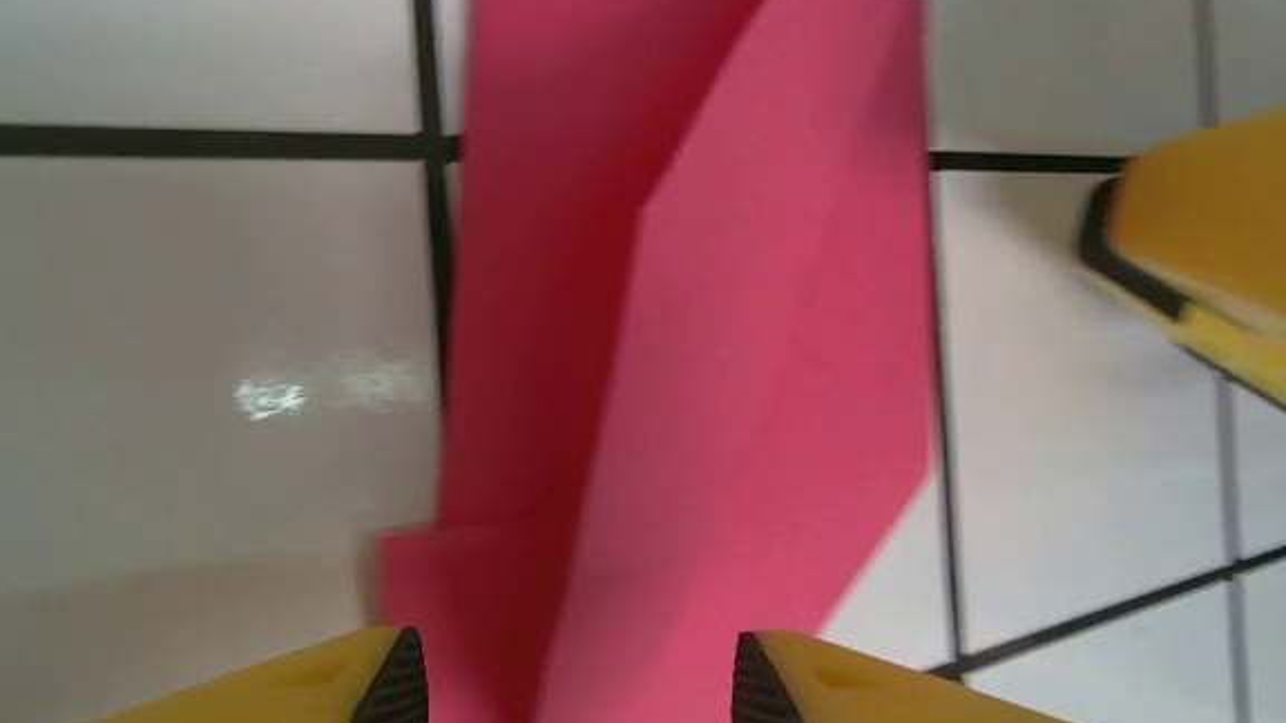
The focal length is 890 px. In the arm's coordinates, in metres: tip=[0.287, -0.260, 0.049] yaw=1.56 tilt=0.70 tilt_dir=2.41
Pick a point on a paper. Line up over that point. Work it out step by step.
Paper: pixel (688, 411)
Where the gripper would land: (452, 598)
Offset right in the picture ≈ 0.033 m
Offset up in the picture ≈ 0.026 m
Picture right, in the arm's axes = (cos(yaw), sin(yaw)) = (cos(1.56), sin(1.56)) = (0.011, 1.000)
Picture up, in the arm's axes = (-sin(yaw), cos(yaw)) = (-1.000, 0.011)
Move = offset right · picture right + offset up · picture up = 0.033 · (0.011, 1.000) + 0.026 · (-1.000, 0.011) = (-0.026, 0.033) m
Goal = tip + move = (0.287, -0.260) + (-0.026, 0.033) = (0.261, -0.227) m
Length of the move = √((-0.026)² + 0.033²) = 0.042 m
Lined up before moving (within 0.02 m)? 0.042 ≥ 0.02, so no
